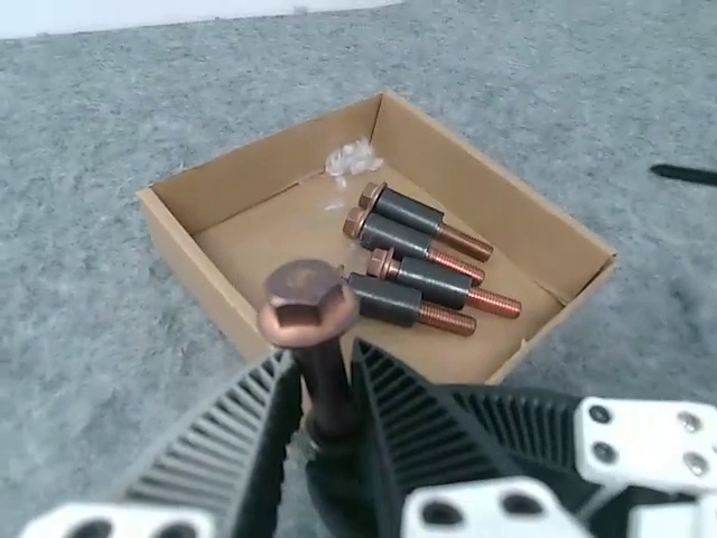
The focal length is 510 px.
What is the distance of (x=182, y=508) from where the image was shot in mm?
74

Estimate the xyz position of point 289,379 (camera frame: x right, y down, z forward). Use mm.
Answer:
(-13, 25, 114)

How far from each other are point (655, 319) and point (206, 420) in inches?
11.00

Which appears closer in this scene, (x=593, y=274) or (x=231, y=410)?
(x=231, y=410)

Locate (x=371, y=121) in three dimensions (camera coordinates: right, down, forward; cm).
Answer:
(1.4, -9.3, 32.8)

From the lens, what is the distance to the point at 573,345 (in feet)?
0.890

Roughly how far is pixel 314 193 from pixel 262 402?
225 millimetres

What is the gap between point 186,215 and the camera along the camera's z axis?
0.269 m

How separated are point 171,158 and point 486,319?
0.217 m

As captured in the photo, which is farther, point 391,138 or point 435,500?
point 391,138

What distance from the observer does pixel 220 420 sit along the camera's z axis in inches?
3.75

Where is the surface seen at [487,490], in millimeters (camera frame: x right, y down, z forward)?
(20, 32, 72)

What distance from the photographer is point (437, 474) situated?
0.080 metres

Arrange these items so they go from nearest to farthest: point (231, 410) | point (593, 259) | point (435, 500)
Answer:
point (435, 500), point (231, 410), point (593, 259)

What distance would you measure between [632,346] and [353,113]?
0.678 feet

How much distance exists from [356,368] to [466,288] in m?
0.159

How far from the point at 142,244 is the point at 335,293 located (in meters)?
0.202

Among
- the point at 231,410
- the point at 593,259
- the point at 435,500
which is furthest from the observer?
the point at 593,259

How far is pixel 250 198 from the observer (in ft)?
0.972

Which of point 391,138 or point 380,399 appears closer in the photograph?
point 380,399

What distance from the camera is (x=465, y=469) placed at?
80 millimetres

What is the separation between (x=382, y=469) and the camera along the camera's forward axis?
8.4cm

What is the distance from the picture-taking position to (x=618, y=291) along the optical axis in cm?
29.8
